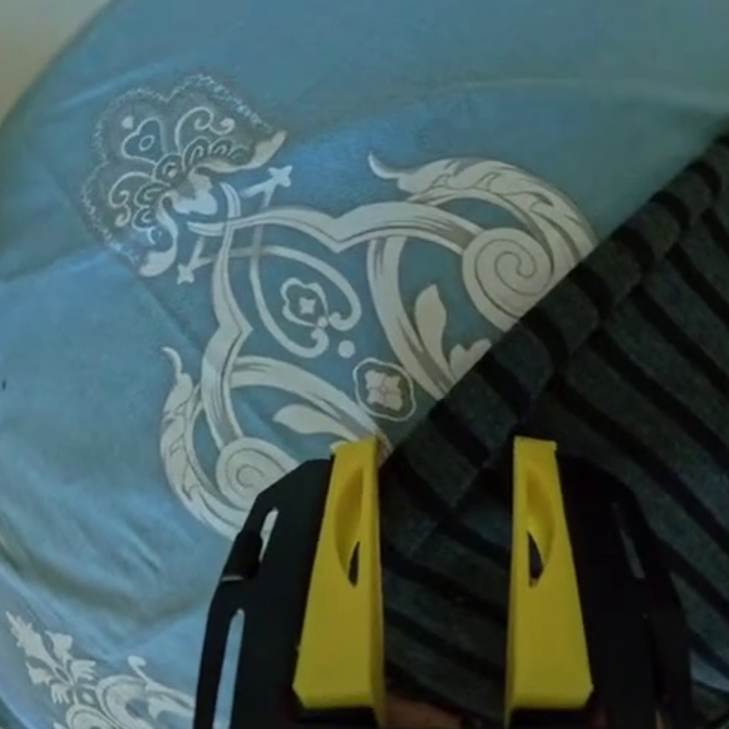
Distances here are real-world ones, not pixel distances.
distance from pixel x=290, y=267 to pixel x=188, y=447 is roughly 9.8cm
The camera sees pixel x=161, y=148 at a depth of 19.1cm.
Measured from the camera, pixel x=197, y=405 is 19.4cm away.
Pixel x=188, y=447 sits 19.6cm from the camera.
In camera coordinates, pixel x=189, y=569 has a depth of 19.8cm.
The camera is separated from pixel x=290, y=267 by 18.7cm.
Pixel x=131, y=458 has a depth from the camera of 19.9cm.
